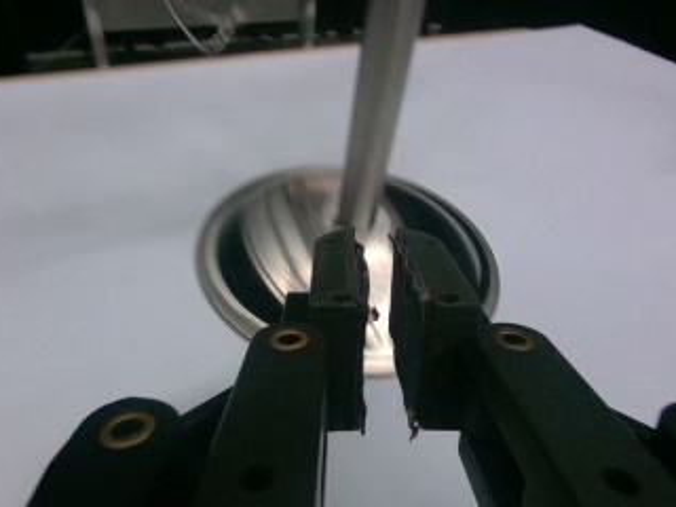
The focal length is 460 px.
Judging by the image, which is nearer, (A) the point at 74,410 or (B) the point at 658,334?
(A) the point at 74,410

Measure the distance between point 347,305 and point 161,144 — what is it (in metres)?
0.249

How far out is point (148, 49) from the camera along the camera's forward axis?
6.006 feet

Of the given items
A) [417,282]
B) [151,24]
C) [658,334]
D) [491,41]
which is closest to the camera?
[417,282]

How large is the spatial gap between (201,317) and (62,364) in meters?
0.053

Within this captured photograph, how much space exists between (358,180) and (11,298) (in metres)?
0.152

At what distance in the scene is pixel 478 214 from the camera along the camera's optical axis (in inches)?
10.53

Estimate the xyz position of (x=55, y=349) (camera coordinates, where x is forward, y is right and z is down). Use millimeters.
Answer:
(171, -107, 36)

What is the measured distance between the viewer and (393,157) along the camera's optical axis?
0.306m

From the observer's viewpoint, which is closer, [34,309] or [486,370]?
[486,370]

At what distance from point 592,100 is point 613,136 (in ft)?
0.234

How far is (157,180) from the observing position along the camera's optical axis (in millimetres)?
258

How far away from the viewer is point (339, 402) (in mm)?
80

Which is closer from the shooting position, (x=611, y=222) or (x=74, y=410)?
(x=74, y=410)

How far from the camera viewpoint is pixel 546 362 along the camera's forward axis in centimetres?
6.6

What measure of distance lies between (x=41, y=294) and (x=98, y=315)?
0.092ft

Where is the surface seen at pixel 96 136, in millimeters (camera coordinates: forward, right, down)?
(283, -151, -73)

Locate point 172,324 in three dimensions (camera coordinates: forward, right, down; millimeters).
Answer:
(186, -68, 29)

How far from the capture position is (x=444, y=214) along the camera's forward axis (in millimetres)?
253

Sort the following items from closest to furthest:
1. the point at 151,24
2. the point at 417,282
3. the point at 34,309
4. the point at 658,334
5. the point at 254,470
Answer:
the point at 254,470
the point at 417,282
the point at 34,309
the point at 658,334
the point at 151,24

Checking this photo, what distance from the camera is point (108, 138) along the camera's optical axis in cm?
28.3

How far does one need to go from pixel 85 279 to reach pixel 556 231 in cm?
24.7

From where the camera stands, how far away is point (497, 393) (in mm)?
63
